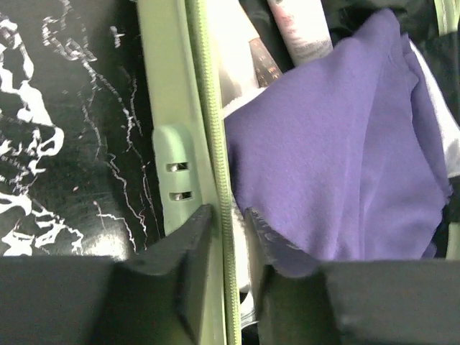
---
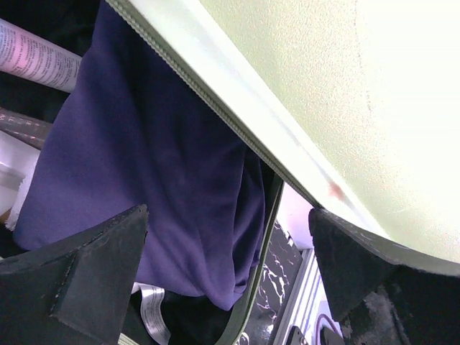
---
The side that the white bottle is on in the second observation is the left.
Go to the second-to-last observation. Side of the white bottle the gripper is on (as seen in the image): left
